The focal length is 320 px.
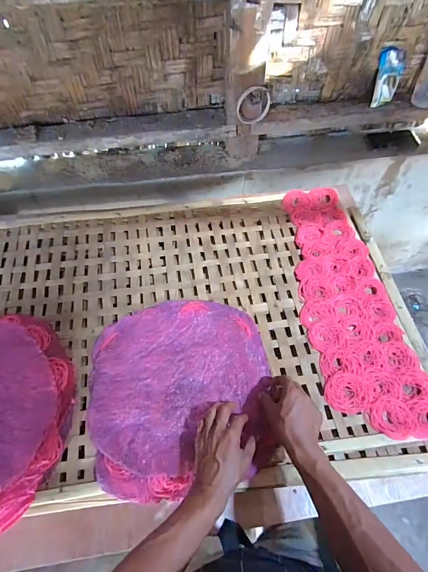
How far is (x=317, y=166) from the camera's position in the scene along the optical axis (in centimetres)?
94.8

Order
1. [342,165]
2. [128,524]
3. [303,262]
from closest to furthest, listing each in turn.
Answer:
[128,524] → [303,262] → [342,165]

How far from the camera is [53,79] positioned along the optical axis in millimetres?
736

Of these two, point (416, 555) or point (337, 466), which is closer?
point (337, 466)

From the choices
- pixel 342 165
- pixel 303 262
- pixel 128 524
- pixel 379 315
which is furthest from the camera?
pixel 342 165

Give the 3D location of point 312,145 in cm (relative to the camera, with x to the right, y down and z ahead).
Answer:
(30.0, -42.6, 96.7)

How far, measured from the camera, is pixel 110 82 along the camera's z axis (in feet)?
2.50

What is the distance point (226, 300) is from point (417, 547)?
106.2 centimetres

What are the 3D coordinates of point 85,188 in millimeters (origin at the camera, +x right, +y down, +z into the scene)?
(-357, -272, 889)

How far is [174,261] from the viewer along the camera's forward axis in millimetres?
758

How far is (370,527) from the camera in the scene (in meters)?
0.37

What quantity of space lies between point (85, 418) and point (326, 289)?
55.1cm

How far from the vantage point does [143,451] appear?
0.55 meters

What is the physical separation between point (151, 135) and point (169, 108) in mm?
94

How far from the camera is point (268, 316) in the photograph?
0.69m

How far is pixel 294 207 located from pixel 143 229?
15.20 inches

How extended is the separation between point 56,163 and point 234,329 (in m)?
0.68

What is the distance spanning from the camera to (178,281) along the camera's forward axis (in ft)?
2.40

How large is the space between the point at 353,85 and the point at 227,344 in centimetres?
76.1

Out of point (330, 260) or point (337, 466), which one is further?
point (330, 260)

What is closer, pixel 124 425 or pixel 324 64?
pixel 124 425

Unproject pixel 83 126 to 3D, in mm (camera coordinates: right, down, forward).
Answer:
(-333, -407, 815)

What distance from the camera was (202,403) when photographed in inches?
23.46
